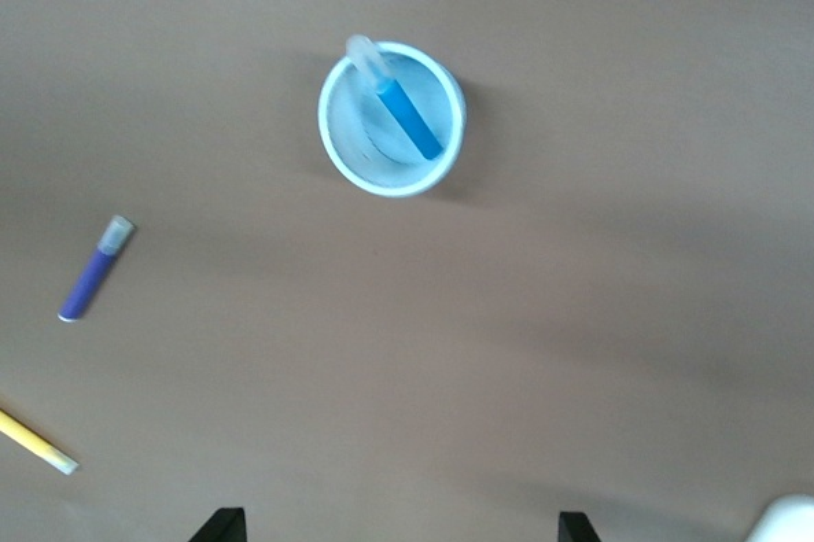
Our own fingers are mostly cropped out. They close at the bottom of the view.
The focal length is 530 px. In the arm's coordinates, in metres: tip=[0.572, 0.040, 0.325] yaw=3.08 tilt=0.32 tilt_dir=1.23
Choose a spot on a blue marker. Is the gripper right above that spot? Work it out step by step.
Blue marker: pixel (117, 232)
Spot straight below the gripper: (460, 245)
Gap right in the image ~ -0.308 m
Gap up in the image ~ 0.010 m
Image right, in the arm's axes = (cos(yaw), sin(yaw)) = (cos(3.08), sin(3.08)) = (-0.998, 0.062)
Image up, in the arm's axes = (-sin(yaw), cos(yaw)) = (-0.062, -0.998)
Move = gap right * image right + gap up * image up = -0.308 * (-0.998, 0.062) + 0.010 * (-0.062, -0.998) = (0.307, -0.029) m
Goal = tip + move = (0.572, 0.040) + (0.307, -0.029) = (0.879, 0.011) m
Length of the move = sqrt(0.307**2 + (-0.029)**2) = 0.308 m
Lined up (within 0.02 m)? 0.308 >= 0.02, so no
